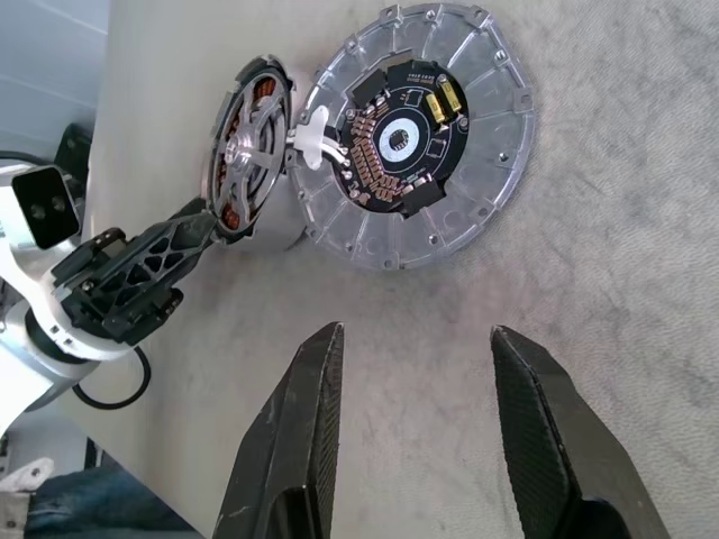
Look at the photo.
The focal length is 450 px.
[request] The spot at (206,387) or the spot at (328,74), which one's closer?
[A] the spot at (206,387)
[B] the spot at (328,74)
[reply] B
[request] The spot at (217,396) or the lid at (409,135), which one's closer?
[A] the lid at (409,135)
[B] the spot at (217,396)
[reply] A
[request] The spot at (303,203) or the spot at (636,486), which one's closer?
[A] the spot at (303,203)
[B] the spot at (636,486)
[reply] B
